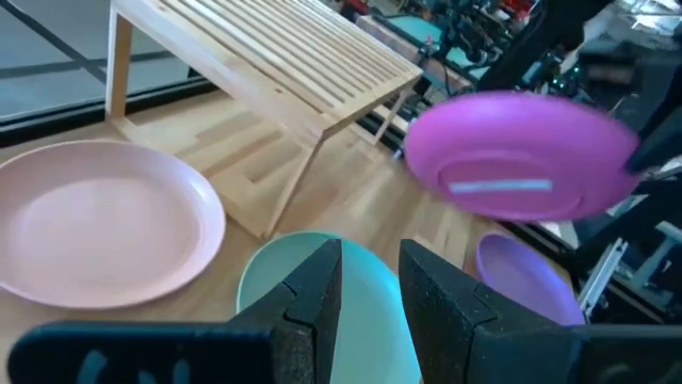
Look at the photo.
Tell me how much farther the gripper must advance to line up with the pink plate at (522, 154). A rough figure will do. 14 centimeters
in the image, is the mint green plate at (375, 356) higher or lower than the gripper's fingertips lower
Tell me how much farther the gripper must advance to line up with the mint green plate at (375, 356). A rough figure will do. 18 centimeters
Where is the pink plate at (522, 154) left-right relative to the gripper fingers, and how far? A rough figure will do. 11 centimeters to the right
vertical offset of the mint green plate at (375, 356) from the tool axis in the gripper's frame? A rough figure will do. 22 centimeters down
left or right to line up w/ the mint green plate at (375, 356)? right
